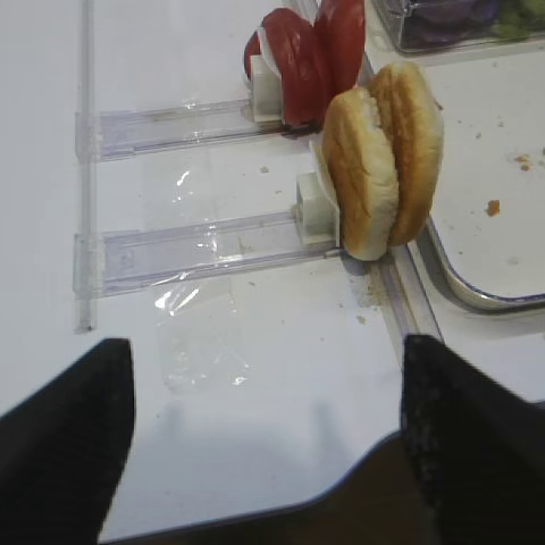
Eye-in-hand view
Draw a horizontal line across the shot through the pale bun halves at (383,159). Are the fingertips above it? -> No
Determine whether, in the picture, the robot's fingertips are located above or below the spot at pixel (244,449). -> Above
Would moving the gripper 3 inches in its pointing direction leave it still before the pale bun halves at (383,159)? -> Yes
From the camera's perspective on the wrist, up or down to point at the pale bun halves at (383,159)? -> Up
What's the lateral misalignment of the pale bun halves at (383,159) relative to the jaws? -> Right: 2 inches
